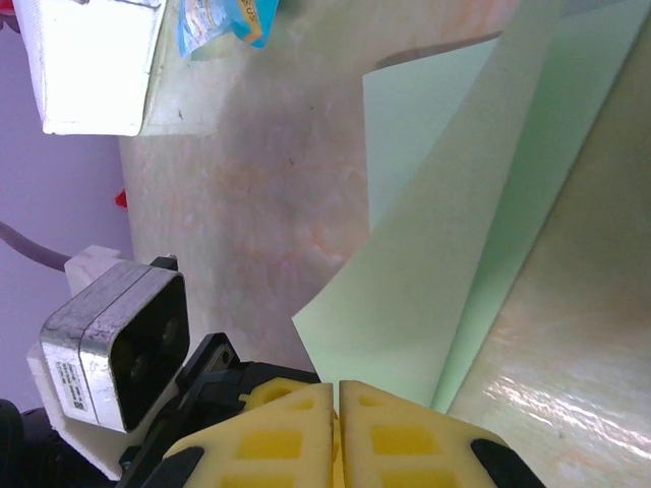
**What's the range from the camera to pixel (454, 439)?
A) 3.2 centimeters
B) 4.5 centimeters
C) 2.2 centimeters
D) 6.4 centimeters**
D) 6.4 centimeters

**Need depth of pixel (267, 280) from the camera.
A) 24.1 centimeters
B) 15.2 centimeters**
A) 24.1 centimeters

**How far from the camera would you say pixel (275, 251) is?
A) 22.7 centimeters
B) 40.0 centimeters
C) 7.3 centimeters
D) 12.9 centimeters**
A) 22.7 centimeters

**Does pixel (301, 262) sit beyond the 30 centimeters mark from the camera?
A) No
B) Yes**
A) No

